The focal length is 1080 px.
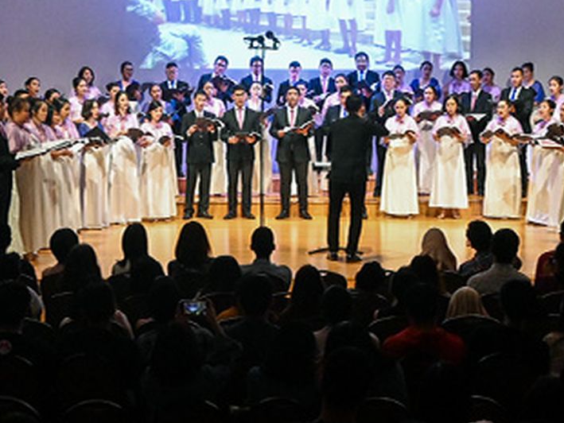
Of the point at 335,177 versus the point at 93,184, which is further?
the point at 93,184

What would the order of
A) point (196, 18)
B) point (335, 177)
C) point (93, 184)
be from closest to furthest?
point (335, 177)
point (93, 184)
point (196, 18)

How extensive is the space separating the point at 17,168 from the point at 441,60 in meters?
10.1

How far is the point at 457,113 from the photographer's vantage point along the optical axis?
47.4 ft

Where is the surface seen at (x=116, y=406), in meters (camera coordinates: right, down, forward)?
(-0.71, 0.84, 4.67)

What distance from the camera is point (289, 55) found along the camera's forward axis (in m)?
18.9

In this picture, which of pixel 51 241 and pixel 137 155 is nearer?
pixel 51 241

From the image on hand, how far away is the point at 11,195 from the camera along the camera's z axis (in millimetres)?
10793

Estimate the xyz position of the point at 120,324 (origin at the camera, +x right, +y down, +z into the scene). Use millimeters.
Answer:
(-931, 648, 6251)

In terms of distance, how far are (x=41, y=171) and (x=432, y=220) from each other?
5.47 m

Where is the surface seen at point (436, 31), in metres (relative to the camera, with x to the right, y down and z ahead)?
(2.72, -3.18, 18.94)

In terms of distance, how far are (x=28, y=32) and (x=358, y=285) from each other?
507 inches

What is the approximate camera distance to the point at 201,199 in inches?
575

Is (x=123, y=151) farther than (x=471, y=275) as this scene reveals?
Yes

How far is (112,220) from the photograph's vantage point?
46.3ft

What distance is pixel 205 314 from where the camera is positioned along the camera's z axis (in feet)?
20.4

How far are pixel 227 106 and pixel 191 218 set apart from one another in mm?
2057

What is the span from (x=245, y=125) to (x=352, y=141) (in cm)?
365

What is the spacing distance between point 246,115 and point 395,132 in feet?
6.57

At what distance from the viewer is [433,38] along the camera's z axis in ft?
62.2

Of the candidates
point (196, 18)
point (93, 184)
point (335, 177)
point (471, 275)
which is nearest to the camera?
point (471, 275)

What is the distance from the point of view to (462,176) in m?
14.3

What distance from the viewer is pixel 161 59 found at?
62.5ft
